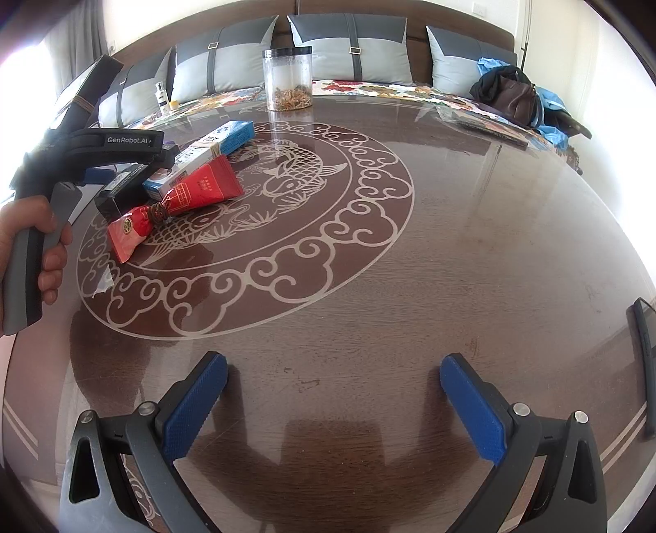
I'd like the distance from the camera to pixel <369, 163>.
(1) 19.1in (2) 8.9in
2
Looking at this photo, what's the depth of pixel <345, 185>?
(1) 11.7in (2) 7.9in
2
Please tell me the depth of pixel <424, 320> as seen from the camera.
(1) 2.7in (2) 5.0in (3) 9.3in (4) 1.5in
2
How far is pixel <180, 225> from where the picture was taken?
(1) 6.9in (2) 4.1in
1
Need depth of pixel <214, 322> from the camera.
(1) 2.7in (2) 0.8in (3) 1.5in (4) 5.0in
4
